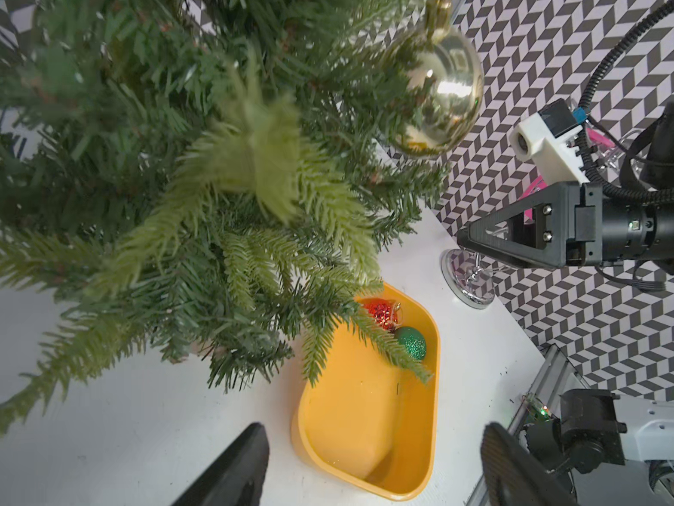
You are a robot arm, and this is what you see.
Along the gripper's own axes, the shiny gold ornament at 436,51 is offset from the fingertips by 1.5 inches to the right, 4.3 inches up and 3.7 inches forward.
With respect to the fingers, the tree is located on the left.
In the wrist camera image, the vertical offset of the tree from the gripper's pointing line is 1.8 inches up.
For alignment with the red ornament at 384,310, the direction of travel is right.
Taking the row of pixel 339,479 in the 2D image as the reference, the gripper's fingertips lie above it.
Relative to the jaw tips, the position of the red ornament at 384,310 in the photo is higher.
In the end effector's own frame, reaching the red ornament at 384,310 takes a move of 2.0 inches to the right, 6.6 inches down and 11.4 inches forward.
